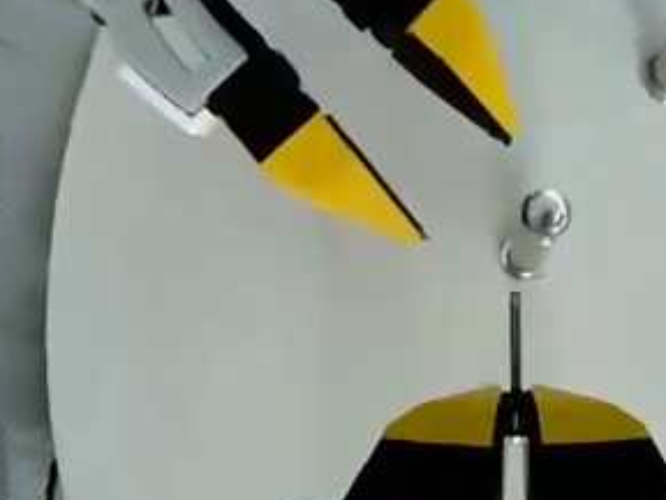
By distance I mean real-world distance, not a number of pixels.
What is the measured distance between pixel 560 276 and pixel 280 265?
110 mm

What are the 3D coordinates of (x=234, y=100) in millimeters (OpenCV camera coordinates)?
(-26, -36, 119)

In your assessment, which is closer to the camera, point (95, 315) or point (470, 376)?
point (470, 376)

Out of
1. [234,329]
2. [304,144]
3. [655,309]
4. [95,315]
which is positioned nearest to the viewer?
[304,144]

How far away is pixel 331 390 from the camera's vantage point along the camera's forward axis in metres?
0.18

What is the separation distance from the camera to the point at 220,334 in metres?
0.20

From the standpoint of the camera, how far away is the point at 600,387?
157 mm

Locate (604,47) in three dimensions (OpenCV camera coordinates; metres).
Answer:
(0.119, -0.091, 0.182)

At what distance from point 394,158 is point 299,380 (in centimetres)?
9.7

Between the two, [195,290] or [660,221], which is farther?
[195,290]

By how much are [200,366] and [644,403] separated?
0.576ft

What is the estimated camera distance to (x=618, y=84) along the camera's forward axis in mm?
177

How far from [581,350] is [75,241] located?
241 mm

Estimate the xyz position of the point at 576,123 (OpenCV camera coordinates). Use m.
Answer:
(0.099, -0.051, 0.179)

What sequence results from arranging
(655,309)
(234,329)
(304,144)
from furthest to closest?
(234,329), (655,309), (304,144)

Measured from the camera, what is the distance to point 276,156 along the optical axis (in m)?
0.12

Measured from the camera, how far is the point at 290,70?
119mm

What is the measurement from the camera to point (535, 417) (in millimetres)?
92

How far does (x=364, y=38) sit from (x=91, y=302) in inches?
7.27

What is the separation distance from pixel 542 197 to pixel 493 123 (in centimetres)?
2.9

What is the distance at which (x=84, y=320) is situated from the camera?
8.79 inches

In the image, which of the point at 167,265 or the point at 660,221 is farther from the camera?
the point at 167,265

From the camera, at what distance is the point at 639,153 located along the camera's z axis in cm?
16.8
